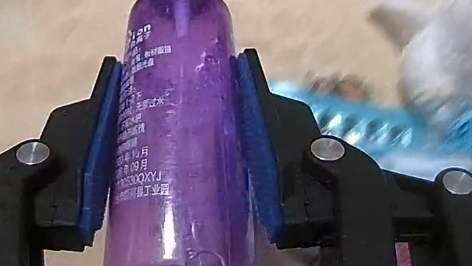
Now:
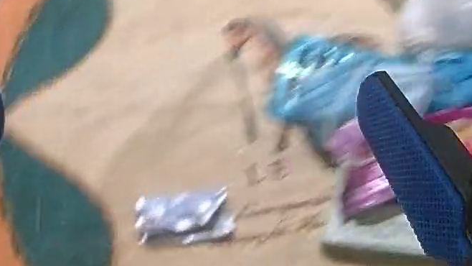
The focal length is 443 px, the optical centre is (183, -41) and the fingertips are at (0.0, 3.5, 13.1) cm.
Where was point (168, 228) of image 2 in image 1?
out of view
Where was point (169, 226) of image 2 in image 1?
out of view
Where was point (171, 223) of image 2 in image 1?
out of view
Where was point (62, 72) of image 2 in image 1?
out of view
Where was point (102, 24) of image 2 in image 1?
out of view
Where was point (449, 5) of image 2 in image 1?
out of view
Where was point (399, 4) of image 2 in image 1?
[400, 34]
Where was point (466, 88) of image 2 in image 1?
out of view
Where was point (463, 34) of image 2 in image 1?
out of view
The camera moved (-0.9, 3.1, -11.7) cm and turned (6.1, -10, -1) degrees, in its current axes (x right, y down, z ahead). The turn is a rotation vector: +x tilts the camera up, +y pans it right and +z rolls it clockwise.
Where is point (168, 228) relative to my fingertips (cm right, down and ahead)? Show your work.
Same point in image 1: out of view, so can't triangulate
Depth by eye ≈ 23.2 cm
Right of the camera ≈ -0.9 cm
Down from the camera ≈ 16.3 cm
From the fingertips = (right, down, depth) − fingertips = (-0.9, 16.3, 23.2) − (0.0, 3.5, 13.1) = (-0.9, 12.8, 10.1) cm
Would the fingertips close on that exact spot? no
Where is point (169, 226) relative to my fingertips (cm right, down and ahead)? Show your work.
Same point in image 1: out of view, so can't triangulate
Depth by eye ≈ 23.4 cm
Right of the camera ≈ -0.8 cm
Down from the camera ≈ 16.2 cm
From the fingertips = (right, down, depth) − fingertips = (-0.8, 16.2, 23.4) − (0.0, 3.5, 13.1) = (-0.8, 12.7, 10.3) cm
Would the fingertips close on that exact spot? no
